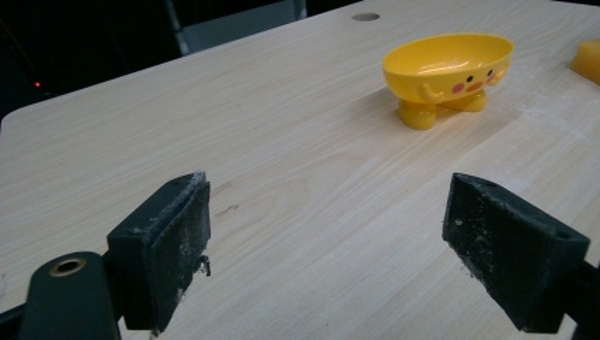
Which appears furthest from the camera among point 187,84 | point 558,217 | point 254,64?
point 254,64

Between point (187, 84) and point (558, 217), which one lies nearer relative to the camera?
point (558, 217)

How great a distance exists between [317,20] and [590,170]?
1.514 ft

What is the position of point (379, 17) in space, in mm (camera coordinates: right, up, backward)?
(140, 268, -538)

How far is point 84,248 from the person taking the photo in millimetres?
222

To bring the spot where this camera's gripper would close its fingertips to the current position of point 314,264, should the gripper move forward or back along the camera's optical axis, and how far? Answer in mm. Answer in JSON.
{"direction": "forward", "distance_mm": 85}

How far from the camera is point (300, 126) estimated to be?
0.31m

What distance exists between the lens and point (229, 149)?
29.5cm

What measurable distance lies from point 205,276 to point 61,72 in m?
1.29

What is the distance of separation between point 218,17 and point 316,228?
1229 millimetres

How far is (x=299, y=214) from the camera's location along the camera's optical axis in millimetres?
229

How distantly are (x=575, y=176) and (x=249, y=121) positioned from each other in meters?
0.29

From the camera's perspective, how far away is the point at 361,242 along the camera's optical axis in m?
0.21

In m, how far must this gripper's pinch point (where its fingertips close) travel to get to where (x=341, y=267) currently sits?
0.10

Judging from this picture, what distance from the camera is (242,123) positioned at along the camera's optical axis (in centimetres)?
32.5

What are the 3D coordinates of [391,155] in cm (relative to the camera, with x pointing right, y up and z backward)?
(8.0, 1.3, -26.9)

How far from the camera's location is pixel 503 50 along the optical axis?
279 millimetres

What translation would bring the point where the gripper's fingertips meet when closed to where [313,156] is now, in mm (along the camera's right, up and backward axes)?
(2, 20, -163)

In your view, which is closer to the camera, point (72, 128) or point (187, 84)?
point (72, 128)

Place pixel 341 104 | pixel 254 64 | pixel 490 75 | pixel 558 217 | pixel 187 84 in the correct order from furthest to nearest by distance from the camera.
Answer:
pixel 254 64 → pixel 187 84 → pixel 341 104 → pixel 490 75 → pixel 558 217

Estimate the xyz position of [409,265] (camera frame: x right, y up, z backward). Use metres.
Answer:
(0.069, -0.060, -0.192)

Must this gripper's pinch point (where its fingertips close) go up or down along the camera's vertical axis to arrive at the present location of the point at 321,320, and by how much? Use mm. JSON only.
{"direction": "down", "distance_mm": 77}

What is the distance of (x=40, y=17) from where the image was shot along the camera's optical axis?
1.01 meters

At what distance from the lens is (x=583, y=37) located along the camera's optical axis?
0.41 metres

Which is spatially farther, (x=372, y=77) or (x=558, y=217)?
(x=372, y=77)

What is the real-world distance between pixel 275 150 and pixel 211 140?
0.07 metres

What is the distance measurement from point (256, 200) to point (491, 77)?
0.23 meters
